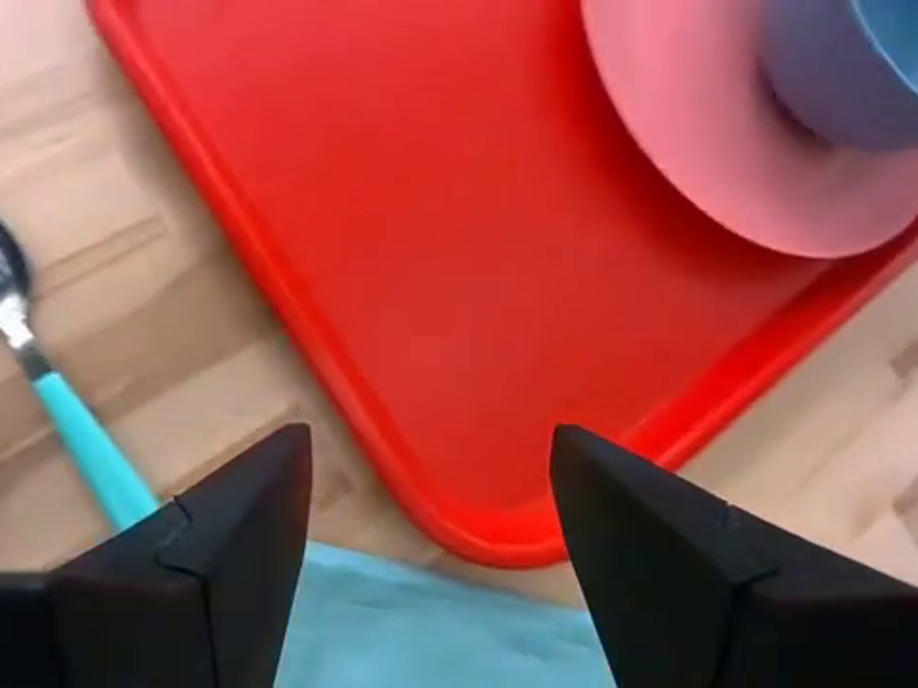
In image coordinates, is the cup at (873, 64) located right or left of the teal handle at (117, 484)?
Answer: right
The teal handle at (117, 484) is the goal: which vertical direction on screen gets the cup at (873, 64) there?
Answer: down
Determine whether the round pink plate at (819, 199) lies to the left or right of the gripper fingers in image coordinates.
Answer: right
From the camera's viewpoint, does the teal handle at (117, 484) sit closer or farther than the round pink plate at (819, 199)?
Answer: closer
As seen in the frame, should the teal handle at (117, 484) be carried up or down to reach the round pink plate at (819, 199)?
Answer: up
